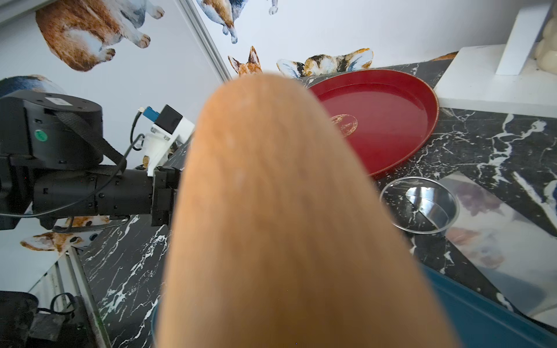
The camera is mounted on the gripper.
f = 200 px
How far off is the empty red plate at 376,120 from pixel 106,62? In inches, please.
Roughly 27.5 inches in a straight line.
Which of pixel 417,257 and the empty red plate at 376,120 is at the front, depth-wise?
Pixel 417,257.
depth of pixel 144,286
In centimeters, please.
I'd say 35.3 centimeters.
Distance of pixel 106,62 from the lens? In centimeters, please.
53.3 centimeters, roughly.
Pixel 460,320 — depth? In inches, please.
Roughly 6.8 inches.
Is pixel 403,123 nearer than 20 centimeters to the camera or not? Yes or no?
no
